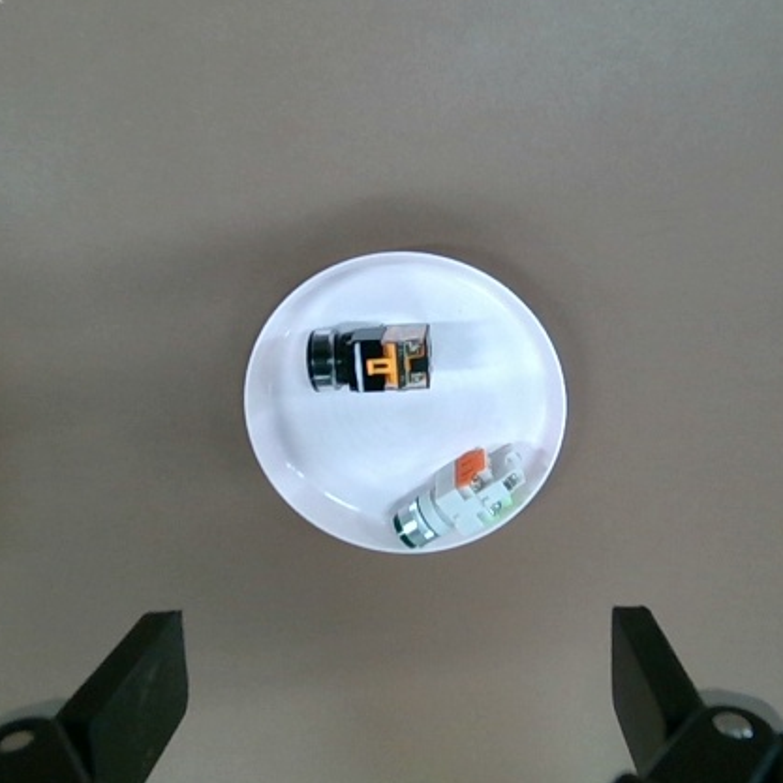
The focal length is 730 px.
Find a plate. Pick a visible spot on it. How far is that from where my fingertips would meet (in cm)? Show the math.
Where the fingertips would meet: pixel (397, 622), depth ≈ 16.4 cm
Plate: pixel (348, 457), depth ≈ 44.1 cm
Ahead = object depth - fingertip depth = 44.1 - 16.4 = 27.7 cm
Right of the fingertips ≈ -4.8 cm
Down from the fingertips ≈ 0.0 cm
Distance = √(ahead² + right² + down²) = √(27.7² + (-4.8)² + 0.0²) = 28.1 cm
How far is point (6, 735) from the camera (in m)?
0.10
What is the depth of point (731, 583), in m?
0.47
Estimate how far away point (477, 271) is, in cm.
39.2
